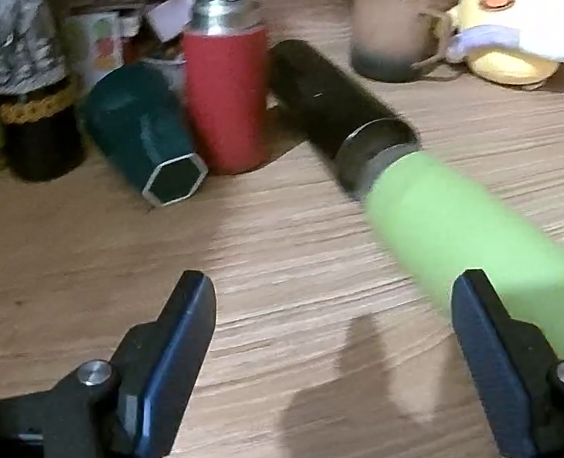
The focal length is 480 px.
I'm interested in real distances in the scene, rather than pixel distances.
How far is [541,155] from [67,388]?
415 millimetres

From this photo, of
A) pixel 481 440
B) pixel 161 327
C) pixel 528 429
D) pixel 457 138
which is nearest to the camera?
pixel 528 429

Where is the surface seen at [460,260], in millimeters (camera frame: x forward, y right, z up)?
(201, 79, -16)

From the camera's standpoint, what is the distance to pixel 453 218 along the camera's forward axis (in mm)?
216

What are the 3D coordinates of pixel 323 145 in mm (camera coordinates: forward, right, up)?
(320, 28, 57)

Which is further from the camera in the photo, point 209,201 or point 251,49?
point 209,201

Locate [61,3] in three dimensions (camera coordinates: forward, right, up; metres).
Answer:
(0.284, -0.162, 0.152)

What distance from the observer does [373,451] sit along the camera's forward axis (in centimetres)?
17.8

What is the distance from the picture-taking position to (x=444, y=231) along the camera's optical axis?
0.214m

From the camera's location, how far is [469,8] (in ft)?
1.596

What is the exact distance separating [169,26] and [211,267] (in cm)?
25.5

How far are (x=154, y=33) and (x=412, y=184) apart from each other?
11.96 inches

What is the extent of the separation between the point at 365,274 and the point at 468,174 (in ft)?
0.482

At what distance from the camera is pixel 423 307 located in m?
0.243

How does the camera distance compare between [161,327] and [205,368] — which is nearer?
[161,327]

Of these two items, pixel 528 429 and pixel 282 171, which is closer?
pixel 528 429

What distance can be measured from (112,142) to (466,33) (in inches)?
15.42

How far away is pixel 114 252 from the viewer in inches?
10.98

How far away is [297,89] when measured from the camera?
359 millimetres

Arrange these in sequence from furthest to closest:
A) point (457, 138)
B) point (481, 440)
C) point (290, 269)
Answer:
point (457, 138) → point (290, 269) → point (481, 440)

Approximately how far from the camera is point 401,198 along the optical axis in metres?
0.241

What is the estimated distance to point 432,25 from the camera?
458 mm

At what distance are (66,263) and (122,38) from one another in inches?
8.24
